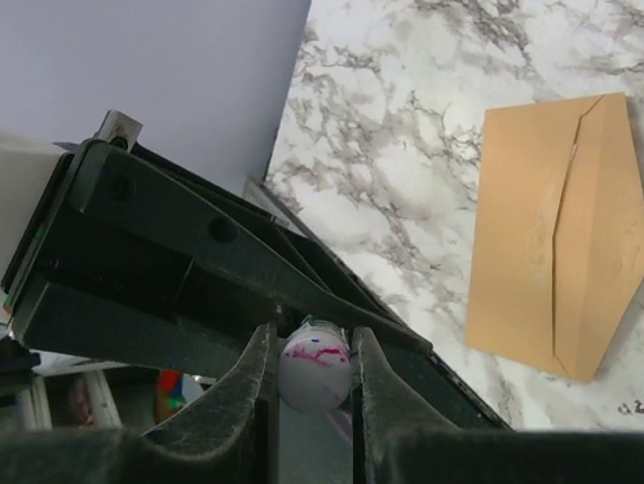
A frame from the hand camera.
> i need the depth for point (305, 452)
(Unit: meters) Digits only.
0.704
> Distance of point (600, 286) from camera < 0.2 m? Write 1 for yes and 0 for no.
0
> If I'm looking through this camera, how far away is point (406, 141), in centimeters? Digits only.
54.9
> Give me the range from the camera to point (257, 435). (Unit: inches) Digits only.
2.9
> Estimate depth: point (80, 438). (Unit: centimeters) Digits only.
3.4
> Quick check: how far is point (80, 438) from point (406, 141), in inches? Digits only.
21.2
